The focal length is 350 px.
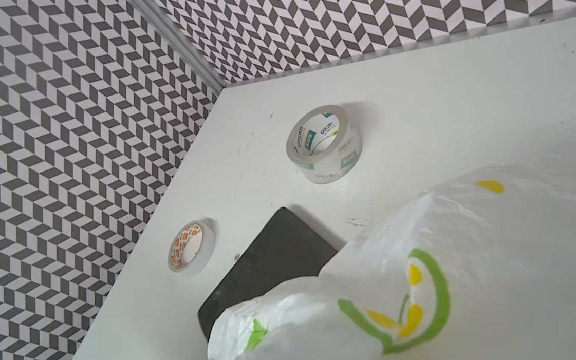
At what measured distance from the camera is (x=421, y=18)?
525 millimetres

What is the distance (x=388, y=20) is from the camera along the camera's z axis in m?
0.549

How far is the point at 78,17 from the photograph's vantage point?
642 mm

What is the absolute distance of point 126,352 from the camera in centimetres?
54.7

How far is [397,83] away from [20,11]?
658 millimetres

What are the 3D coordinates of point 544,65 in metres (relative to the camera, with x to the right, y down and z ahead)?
(0.283, -0.121, 0.417)

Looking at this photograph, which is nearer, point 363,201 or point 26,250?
point 363,201

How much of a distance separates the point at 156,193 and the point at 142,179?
0.161ft

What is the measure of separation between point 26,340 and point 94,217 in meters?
0.249

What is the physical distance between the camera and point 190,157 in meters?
0.767

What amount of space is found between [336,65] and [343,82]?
80 millimetres

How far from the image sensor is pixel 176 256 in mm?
579

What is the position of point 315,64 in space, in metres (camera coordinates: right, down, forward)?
(0.052, -0.214, 0.690)

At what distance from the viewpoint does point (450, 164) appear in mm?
413

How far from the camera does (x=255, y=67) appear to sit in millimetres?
775

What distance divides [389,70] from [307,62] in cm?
19.4

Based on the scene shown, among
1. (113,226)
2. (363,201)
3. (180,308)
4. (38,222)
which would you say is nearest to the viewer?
(363,201)

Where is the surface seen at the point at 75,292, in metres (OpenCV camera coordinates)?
(-0.449, 0.223, 0.683)

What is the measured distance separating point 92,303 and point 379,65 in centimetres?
72.4

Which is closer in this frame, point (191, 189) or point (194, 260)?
point (194, 260)

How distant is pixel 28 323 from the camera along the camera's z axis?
0.622 m

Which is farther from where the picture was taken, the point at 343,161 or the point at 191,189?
the point at 191,189

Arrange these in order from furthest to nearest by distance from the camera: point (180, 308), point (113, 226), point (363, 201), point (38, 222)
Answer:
point (113, 226) → point (38, 222) → point (180, 308) → point (363, 201)
